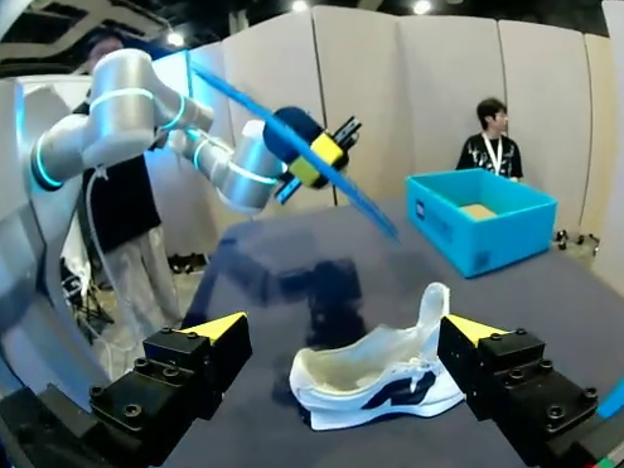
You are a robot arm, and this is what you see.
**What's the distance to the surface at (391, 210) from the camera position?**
approx. 91.7 cm

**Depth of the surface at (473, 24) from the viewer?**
approx. 124.1 cm

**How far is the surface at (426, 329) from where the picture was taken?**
approx. 29.2 cm

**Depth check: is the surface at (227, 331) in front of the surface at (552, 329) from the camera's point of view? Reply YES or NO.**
YES

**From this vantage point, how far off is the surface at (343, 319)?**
approx. 48.7 cm

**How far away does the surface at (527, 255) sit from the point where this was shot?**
approx. 50.0 cm

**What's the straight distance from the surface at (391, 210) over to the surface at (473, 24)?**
approx. 175.7 cm

